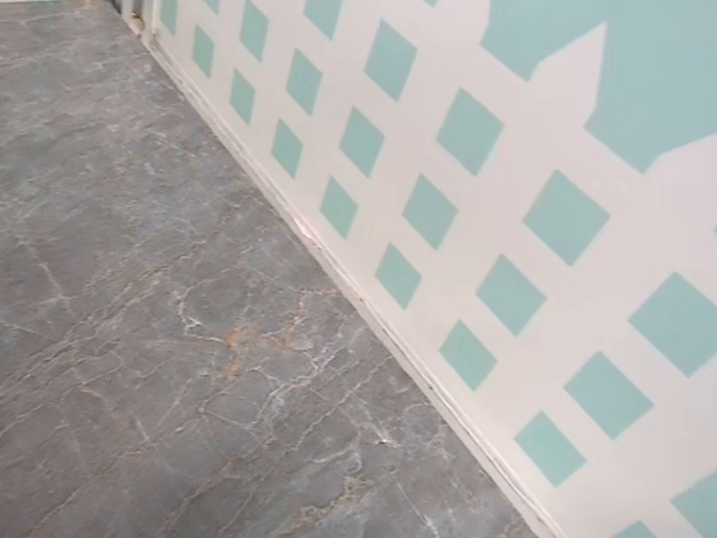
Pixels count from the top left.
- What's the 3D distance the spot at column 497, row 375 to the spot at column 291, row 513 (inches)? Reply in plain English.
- distance from the spot at column 497, row 375 to the spot at column 291, row 513 is roughly 5.6 in
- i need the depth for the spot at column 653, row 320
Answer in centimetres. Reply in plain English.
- In camera coordinates, the spot at column 653, row 320 has a depth of 26.2 cm.
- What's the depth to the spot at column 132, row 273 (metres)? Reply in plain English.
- The spot at column 132, row 273 appears at a camera distance of 0.289 m.
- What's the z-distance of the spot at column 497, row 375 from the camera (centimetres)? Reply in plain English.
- In this image, the depth of the spot at column 497, row 375 is roughly 32.8 cm.
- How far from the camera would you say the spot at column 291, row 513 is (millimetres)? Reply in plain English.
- The spot at column 291, row 513 appears at a camera distance of 237 mm.
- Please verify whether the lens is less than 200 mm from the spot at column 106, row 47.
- No
